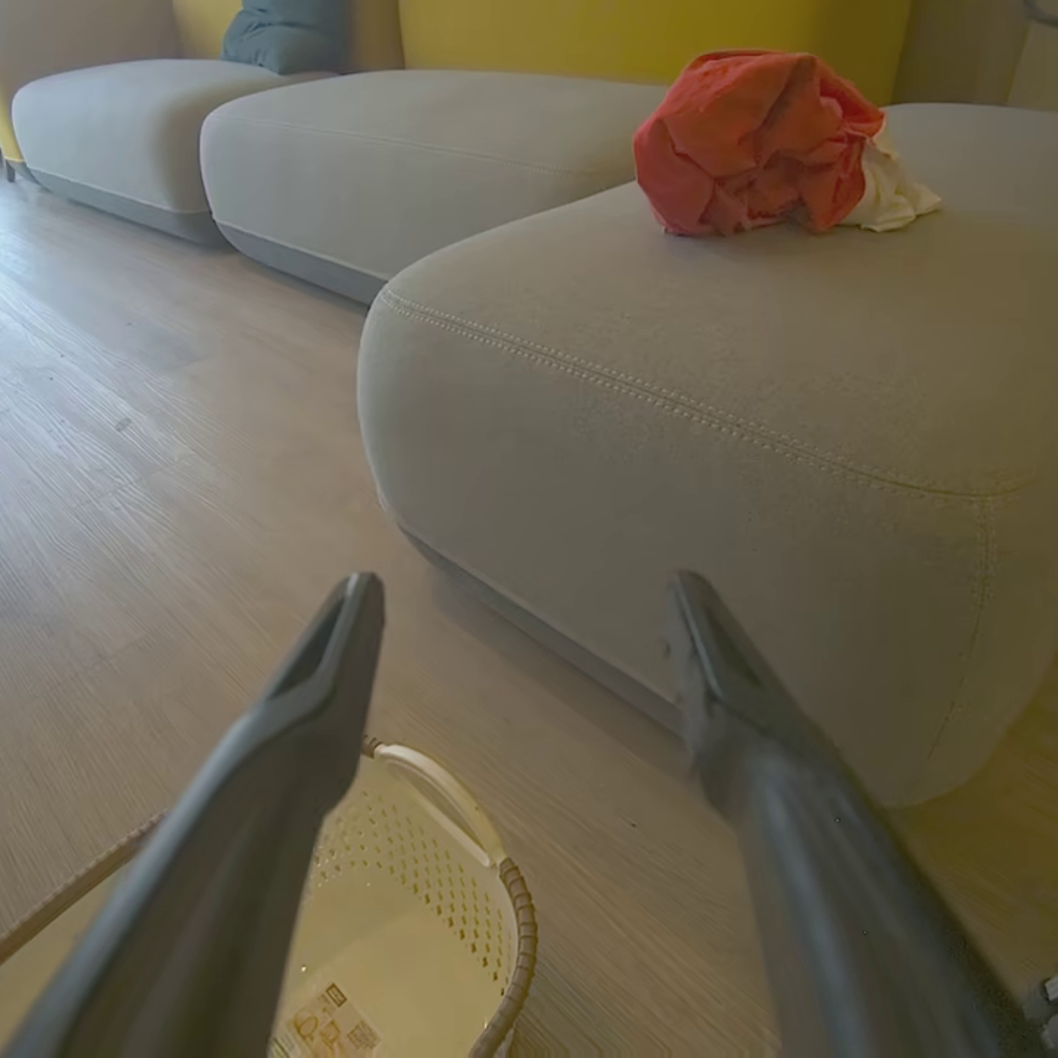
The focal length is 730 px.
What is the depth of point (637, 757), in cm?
62.6
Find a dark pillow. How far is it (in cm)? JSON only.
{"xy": [296, 41], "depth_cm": 170.1}
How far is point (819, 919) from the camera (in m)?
0.060
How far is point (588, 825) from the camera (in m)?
0.577
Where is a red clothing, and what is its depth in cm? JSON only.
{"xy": [760, 127], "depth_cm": 48.6}
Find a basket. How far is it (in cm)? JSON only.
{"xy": [407, 979], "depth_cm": 48.2}
